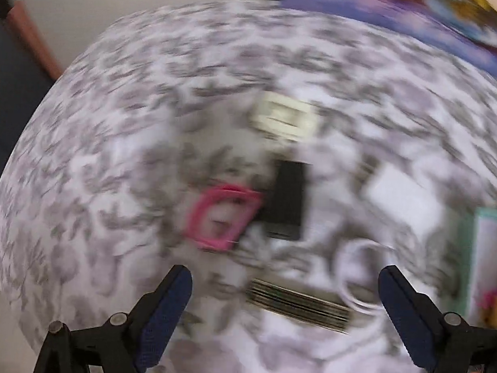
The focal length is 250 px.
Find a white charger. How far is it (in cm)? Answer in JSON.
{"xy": [401, 197], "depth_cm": 17.7}
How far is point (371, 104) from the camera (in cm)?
23.9
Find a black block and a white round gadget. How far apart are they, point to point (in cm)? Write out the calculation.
Black block: pixel (286, 199), depth ≈ 16.9 cm
White round gadget: pixel (361, 274), depth ≈ 18.3 cm
Gap across the image ≈ 8.4 cm
Depth gap = 18.3 - 16.9 = 1.4 cm
Straight-line distance = √(gap across the image² + depth gap²) = √(8.4² + 1.4²) = 8.5 cm
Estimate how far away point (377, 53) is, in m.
0.272
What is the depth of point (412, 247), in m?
0.187
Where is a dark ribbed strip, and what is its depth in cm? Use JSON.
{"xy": [298, 304], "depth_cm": 16.5}
